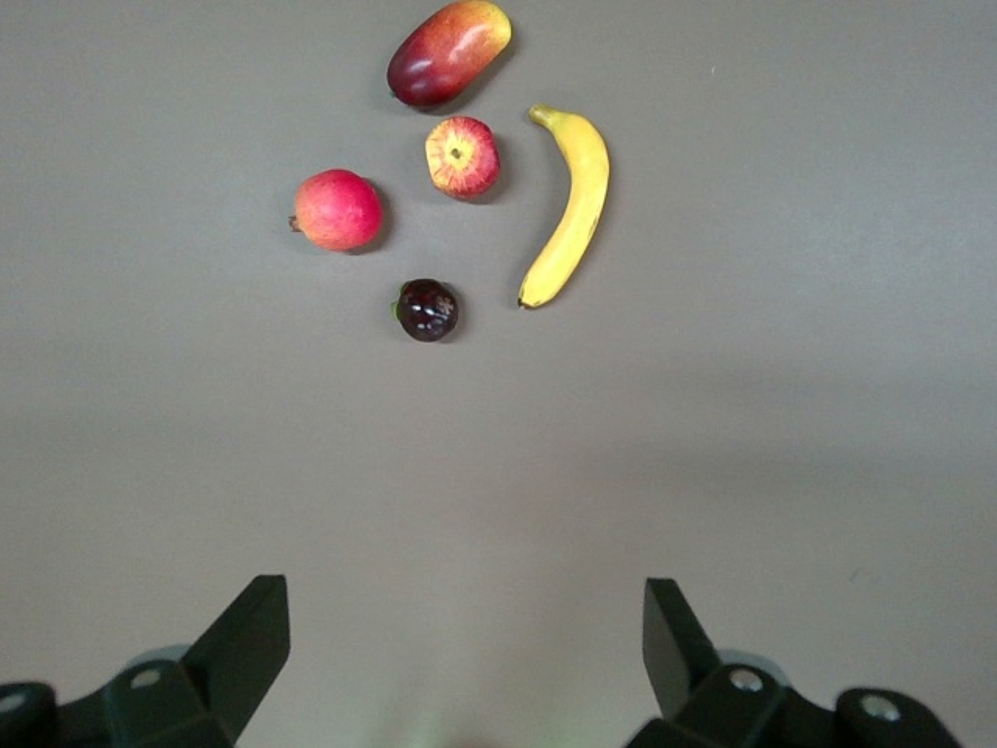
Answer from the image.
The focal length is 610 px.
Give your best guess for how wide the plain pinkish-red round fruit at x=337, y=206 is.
3.1in
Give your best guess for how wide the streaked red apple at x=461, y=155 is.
2.4in
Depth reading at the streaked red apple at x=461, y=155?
21.1in
